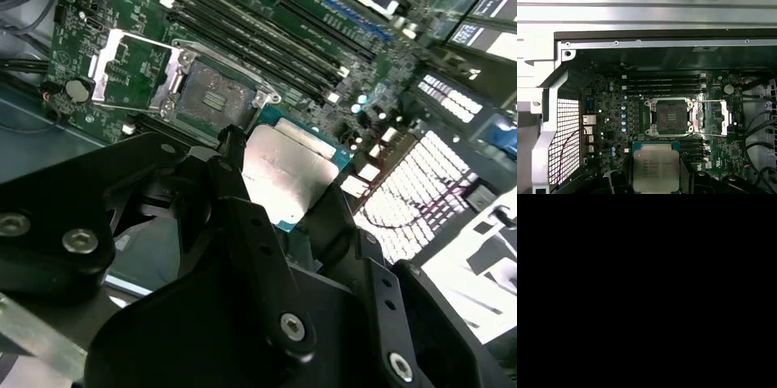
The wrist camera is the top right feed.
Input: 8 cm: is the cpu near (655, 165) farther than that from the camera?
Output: Yes.
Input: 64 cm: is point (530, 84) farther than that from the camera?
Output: No.
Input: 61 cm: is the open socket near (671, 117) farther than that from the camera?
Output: No.
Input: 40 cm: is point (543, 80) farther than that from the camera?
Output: No.
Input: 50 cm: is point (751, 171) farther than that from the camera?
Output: No.
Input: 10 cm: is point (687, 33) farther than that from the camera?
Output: Yes.
